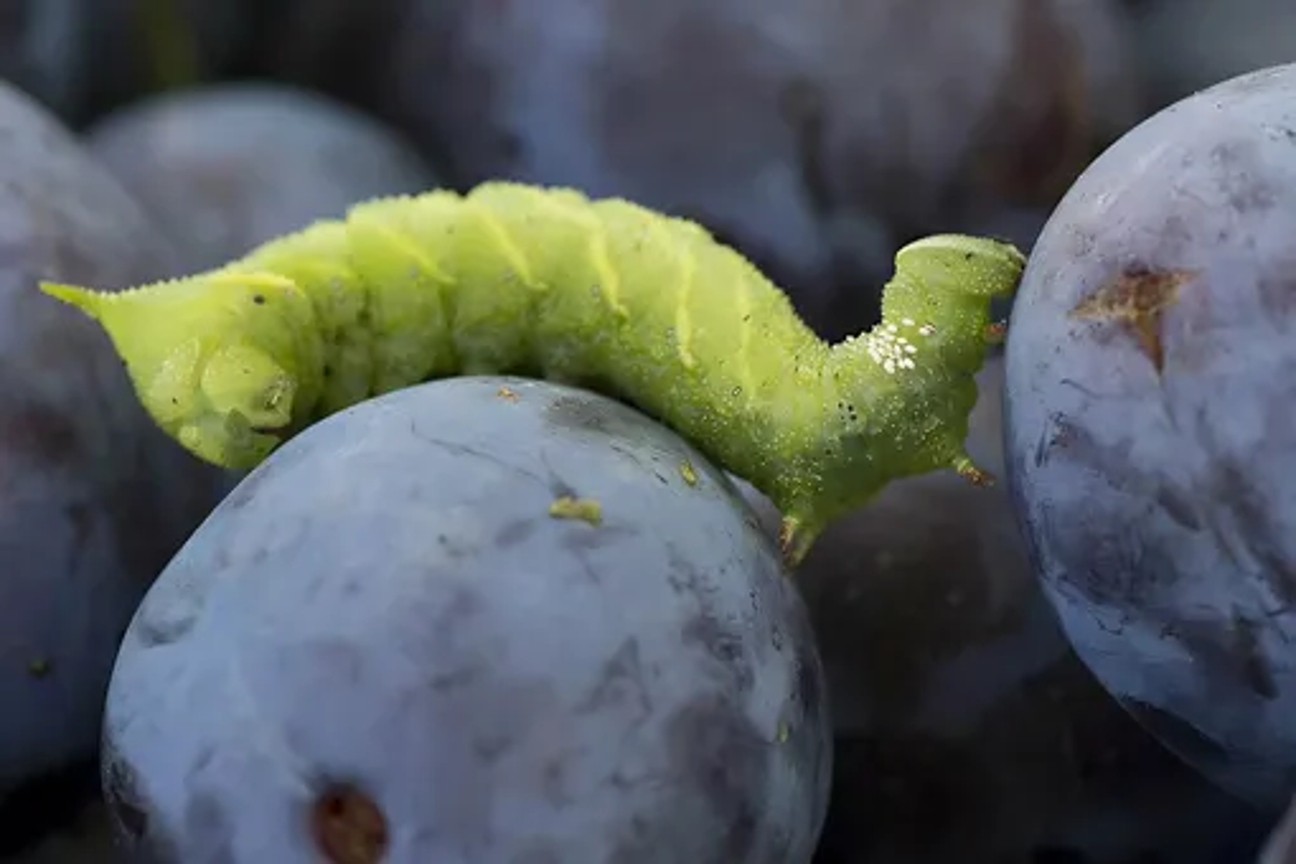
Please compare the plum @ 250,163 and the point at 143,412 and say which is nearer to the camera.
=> point at 143,412
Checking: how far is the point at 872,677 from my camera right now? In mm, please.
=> 152
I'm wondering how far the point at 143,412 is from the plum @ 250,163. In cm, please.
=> 4.0
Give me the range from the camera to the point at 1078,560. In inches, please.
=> 5.0
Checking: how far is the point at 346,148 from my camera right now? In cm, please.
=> 19.2
